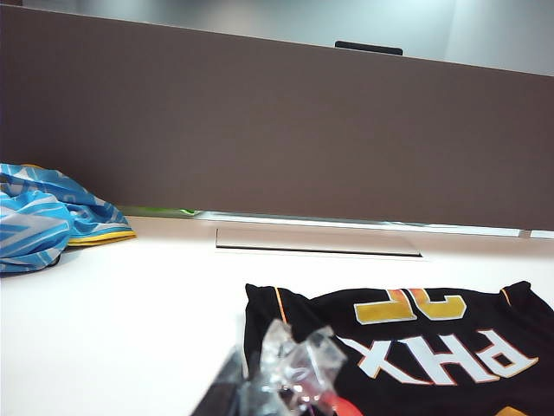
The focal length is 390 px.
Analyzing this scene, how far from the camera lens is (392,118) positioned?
738 mm

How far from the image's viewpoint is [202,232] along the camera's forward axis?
711 mm

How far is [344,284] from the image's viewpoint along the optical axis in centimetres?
58.1

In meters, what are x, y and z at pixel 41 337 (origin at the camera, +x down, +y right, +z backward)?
(0.130, -0.246, -0.399)

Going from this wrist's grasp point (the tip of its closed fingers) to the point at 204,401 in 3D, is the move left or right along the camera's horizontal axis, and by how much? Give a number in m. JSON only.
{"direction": "left", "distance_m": 0.059}

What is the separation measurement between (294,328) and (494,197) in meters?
0.61

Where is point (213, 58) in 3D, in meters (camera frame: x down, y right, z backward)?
(-0.252, -0.119, -0.660)

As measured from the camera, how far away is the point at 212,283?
54.1 cm

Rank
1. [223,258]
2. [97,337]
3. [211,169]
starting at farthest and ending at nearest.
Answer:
[211,169] → [223,258] → [97,337]

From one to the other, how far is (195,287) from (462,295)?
0.35 metres

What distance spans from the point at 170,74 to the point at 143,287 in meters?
0.36

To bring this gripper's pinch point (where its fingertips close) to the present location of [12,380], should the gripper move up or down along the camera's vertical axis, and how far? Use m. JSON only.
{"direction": "down", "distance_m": 0.112}

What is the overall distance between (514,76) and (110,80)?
0.72 meters

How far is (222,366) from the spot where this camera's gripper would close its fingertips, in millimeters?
321

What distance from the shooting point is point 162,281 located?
0.53 meters

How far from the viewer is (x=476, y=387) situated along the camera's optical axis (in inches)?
15.32

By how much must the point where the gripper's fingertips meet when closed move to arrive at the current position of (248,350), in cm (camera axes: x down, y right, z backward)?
(10.7, -2.8, -31.0)

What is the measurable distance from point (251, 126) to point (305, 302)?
0.37 metres

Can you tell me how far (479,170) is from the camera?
804 millimetres

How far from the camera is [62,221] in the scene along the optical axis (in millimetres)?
548

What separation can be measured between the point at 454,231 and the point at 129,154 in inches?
27.42

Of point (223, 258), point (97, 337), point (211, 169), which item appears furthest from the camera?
point (211, 169)

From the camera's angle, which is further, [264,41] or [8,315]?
[264,41]

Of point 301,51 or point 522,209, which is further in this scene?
point 522,209

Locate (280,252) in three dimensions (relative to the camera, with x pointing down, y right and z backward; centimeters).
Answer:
(7.4, -0.7, -66.3)

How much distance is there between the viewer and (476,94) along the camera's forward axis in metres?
0.74
